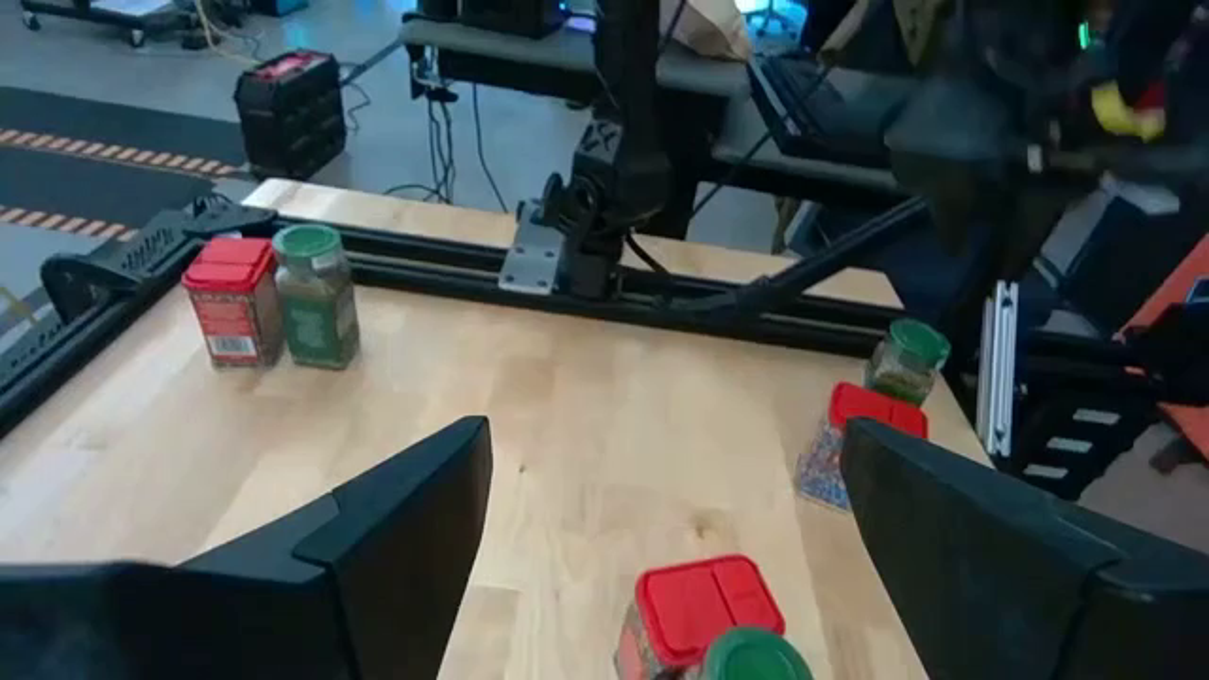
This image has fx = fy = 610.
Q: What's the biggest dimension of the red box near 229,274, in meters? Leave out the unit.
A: 0.094
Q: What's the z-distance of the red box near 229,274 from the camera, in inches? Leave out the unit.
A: 16.8
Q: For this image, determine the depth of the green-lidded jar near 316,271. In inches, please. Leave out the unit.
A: 16.7
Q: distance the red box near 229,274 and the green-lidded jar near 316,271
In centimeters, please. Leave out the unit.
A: 6.3
